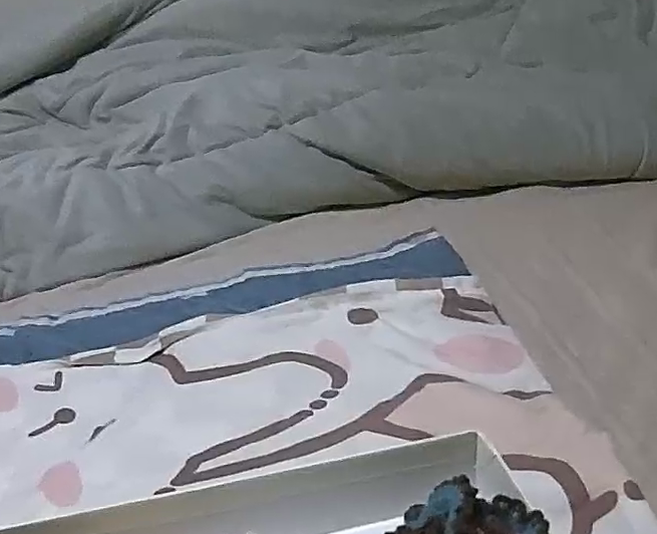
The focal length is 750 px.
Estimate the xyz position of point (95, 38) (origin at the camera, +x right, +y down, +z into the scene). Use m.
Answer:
(-0.340, -0.350, 1.045)

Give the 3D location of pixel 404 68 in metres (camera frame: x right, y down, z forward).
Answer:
(0.092, -0.245, 0.893)

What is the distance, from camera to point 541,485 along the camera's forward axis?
393 mm

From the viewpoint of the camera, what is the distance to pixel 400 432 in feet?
1.53

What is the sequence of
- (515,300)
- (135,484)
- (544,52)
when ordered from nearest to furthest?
(135,484)
(515,300)
(544,52)

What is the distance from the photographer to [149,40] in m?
1.03

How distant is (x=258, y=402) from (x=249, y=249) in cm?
27.6

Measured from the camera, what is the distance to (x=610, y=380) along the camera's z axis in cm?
52.2

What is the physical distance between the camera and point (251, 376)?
54.4cm

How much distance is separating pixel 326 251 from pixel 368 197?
4.69 inches

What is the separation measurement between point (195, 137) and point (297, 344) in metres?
0.34

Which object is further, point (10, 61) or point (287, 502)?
point (10, 61)

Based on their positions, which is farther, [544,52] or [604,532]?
[544,52]

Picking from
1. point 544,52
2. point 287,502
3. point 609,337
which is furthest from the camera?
point 544,52

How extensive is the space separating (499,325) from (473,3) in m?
0.64

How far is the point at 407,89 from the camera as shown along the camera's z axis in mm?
856

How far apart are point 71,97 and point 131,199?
0.894ft

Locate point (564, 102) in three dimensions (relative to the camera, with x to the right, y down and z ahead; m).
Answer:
(0.280, -0.205, 0.859)

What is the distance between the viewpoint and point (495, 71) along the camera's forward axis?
0.91 metres

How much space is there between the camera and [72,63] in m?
1.05

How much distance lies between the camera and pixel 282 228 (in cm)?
80.5

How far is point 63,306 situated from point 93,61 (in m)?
0.45

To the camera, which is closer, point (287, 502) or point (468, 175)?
point (287, 502)
